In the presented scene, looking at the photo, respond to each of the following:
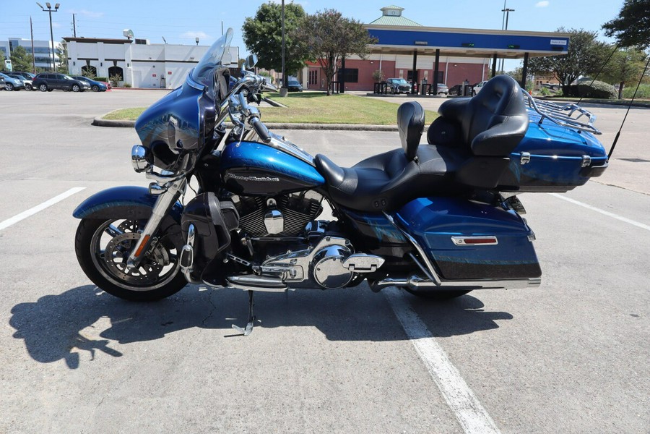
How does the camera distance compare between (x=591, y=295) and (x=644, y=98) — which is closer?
(x=591, y=295)

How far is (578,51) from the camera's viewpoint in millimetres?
49906

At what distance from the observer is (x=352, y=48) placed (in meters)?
32.7

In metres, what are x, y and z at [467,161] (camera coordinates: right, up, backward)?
(0.94, 0.36, -3.26)

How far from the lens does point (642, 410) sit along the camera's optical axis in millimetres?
2676

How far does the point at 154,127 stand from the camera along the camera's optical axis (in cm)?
304

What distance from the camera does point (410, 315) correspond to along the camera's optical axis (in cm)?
374

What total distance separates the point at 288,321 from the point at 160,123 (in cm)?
162

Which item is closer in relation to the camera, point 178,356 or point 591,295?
point 178,356

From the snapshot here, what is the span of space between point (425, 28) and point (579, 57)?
19879mm

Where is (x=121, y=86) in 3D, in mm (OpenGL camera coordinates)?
(-24455, 15681, -59344)

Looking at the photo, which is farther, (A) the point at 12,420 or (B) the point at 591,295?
(B) the point at 591,295

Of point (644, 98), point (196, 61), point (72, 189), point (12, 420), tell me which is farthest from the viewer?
point (196, 61)

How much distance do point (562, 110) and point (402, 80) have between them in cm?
4418

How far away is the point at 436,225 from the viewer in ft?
10.7

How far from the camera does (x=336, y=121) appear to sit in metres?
15.3

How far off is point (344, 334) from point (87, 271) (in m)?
1.95

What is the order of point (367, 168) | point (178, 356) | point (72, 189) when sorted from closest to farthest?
point (178, 356) → point (367, 168) → point (72, 189)

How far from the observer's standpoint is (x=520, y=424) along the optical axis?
2.56 meters

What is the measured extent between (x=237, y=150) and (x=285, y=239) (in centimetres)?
68

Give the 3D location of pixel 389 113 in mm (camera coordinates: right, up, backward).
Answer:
(2520, 4012, -19234)

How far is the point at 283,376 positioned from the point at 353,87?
57327mm

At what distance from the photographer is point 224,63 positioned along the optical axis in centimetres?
330
